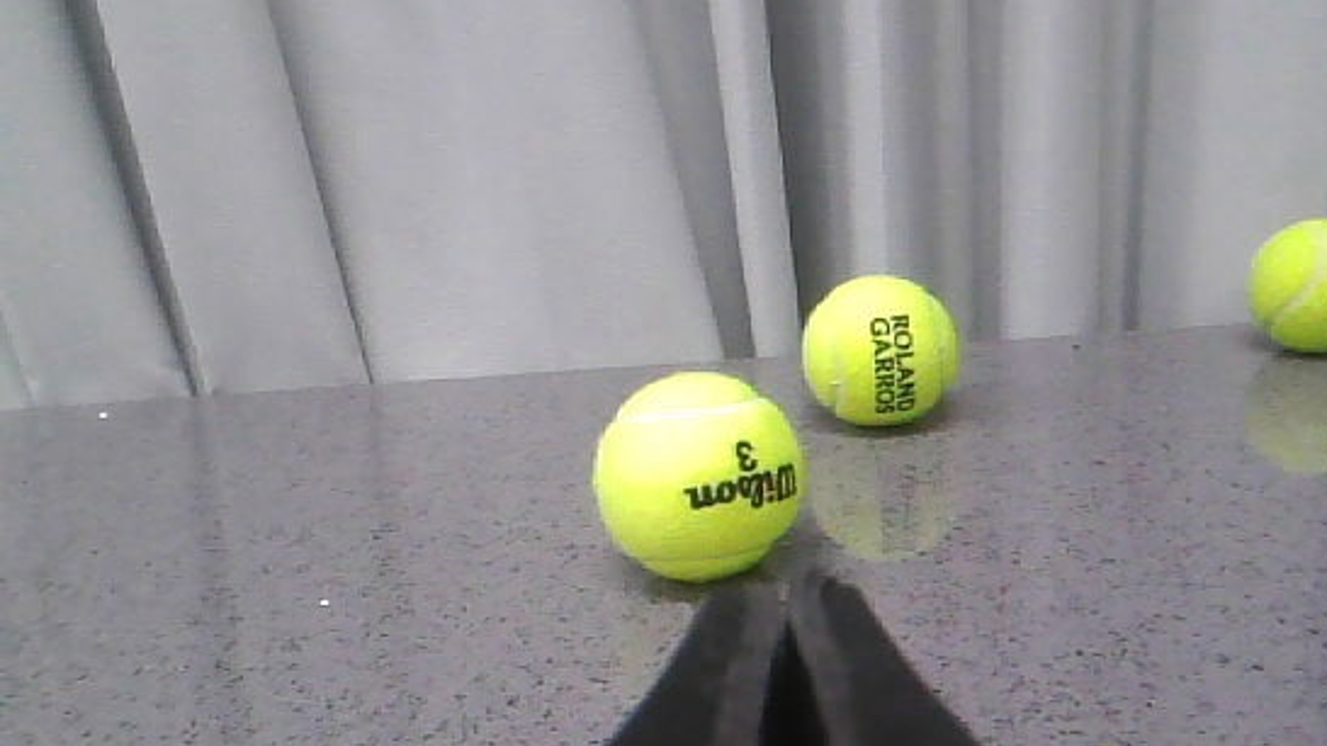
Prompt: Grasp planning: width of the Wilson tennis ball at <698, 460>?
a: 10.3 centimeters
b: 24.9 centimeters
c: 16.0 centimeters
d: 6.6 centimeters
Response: d: 6.6 centimeters

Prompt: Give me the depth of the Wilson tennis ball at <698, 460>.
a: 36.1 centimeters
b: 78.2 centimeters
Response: a: 36.1 centimeters

